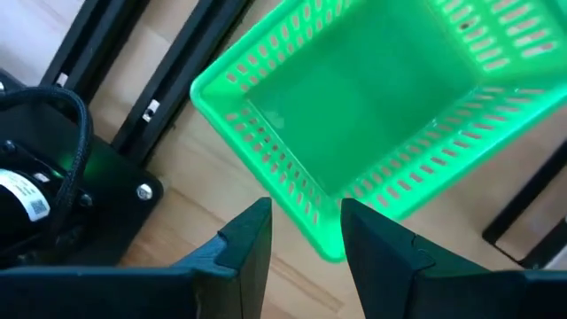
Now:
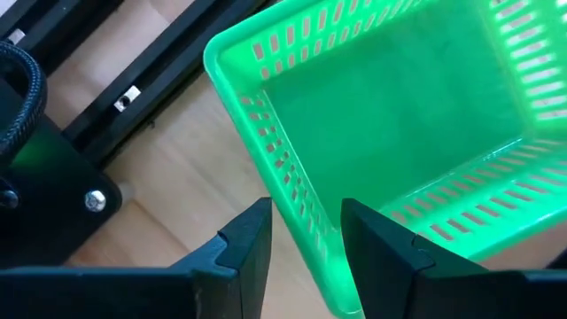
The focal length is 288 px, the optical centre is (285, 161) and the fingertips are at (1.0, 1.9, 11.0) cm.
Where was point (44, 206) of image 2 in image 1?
[110, 202]
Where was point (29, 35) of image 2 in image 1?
[71, 76]
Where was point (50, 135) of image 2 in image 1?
[103, 149]
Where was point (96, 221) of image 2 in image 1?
[148, 207]
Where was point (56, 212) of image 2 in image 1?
[119, 205]
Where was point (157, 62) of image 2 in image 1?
[167, 77]
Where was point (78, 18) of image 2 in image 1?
[101, 54]
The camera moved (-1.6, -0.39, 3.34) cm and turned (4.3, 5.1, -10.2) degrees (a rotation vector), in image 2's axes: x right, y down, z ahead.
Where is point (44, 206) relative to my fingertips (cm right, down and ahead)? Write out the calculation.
Match in image 1: (110, 202)
Lens distortion: small
Corrected for the turn = (110, 202) rotated by (-4.3, -5.1, 10.2) degrees = (64, 191)
Disparity in x = 64 − 44 = 20 px
Pixels from centre = 64 − 285 = -221 px
Depth = (focal length × move right − pixels from centre × move ahead) ÷ disparity = (288 × (-1.6) − (-221) × 3.34) ÷ 20 = (-460.8 − (-738.14)) ÷ 20 = 277.34 ÷ 20 = 13.9 cm
Right of the camera ≈ -11.8 cm
Down from the camera ≈ 2.1 cm
From the fingertips = (right, down, depth) − fingertips = (-11.8, 2.1, 13.9) − (1.0, 1.9, 11.0) = (-12.8, 0.2, 2.9) cm
Between the fingers? no
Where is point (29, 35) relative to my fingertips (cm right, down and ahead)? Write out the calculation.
Match in image 1: (71, 76)
Lens distortion: small
Corrected for the turn = (71, 76) rotated by (-4.3, -5.1, 10.2) degrees = (53, 54)
Disparity in x = 53 − 29 = 24 px
Pixels from centre = 53 − 285 = -232 px
Depth = (focal length × move right − pixels from centre × move ahead) ÷ disparity = (288 × (-1.6) − (-232) × 3.34) ÷ 24 = (-460.8 − (-774.88)) ÷ 24 = 314.08 ÷ 24 = 13.1 cm
Right of the camera ≈ -11.8 cm
Down from the camera ≈ -5.9 cm
From the fingertips = (right, down, depth) − fingertips = (-11.8, -5.9, 13.1) − (1.0, 1.9, 11.0) = (-12.8, -7.8, 2.1) cm
Between the fingers? no
